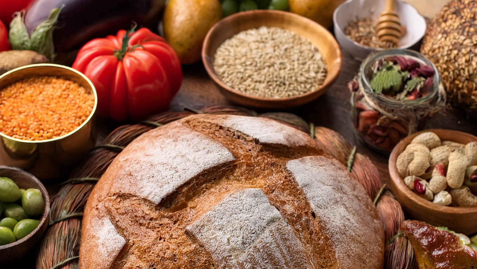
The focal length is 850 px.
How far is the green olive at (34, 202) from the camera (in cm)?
69.1
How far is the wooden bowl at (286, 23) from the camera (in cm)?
85.2
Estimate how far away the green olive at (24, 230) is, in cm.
68.1
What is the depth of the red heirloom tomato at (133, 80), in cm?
78.3
